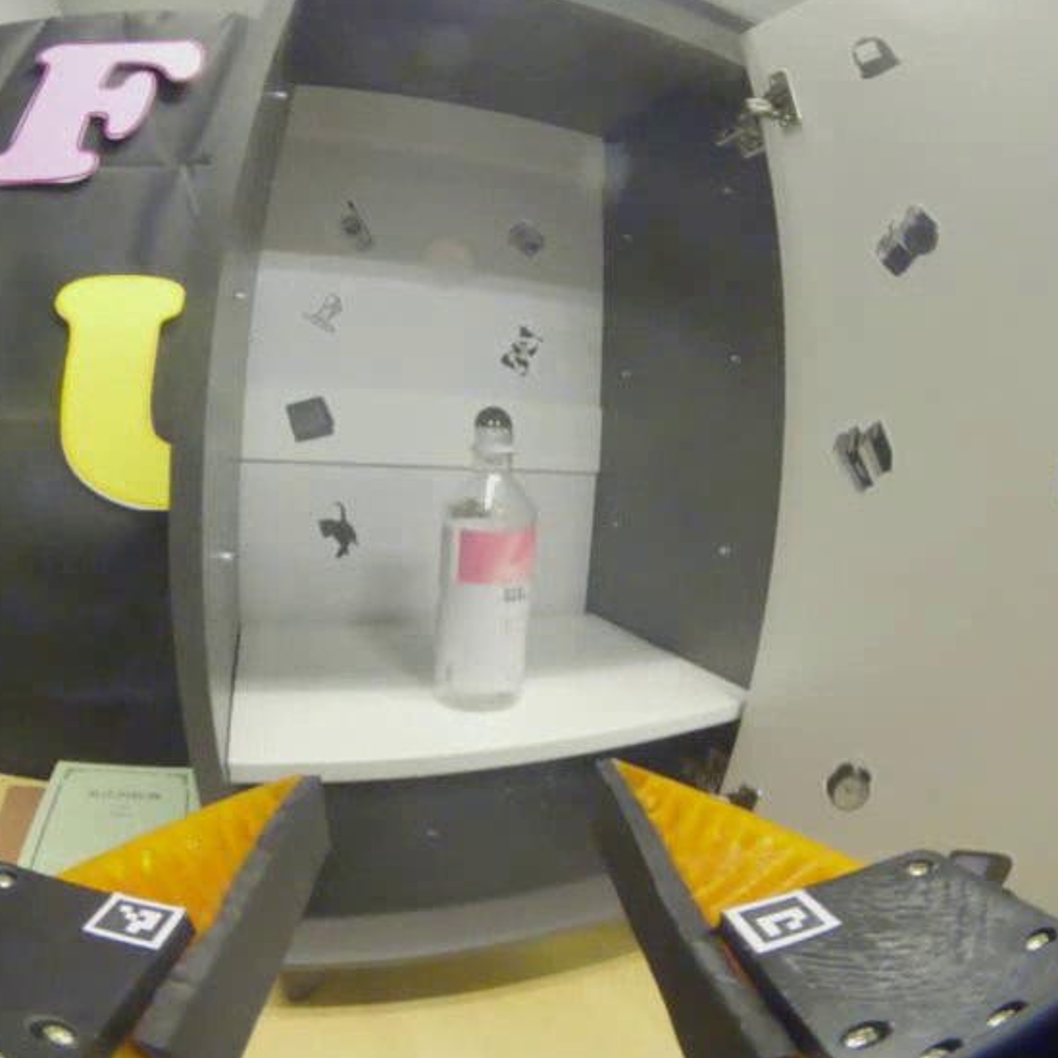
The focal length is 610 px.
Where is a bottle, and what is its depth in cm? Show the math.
Location: (493, 526)
Opposite edges: (441, 554), (532, 562)
Span in the image = sqrt((532 - 441)^2 + (562 - 554)^2) = 91 px
Physical span ≈ 5.8 cm
Depth = focal length * physical span / span in the image = 610 * 5.8 / 91 = 38.9 cm
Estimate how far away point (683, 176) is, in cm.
47.9
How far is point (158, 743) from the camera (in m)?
0.667
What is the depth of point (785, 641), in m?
0.359
